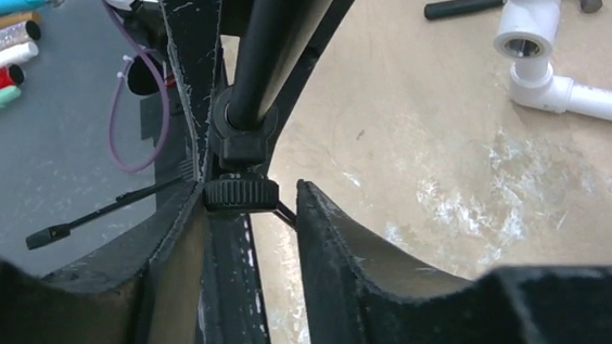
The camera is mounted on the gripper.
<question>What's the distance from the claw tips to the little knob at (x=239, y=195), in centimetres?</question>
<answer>1.8</answer>
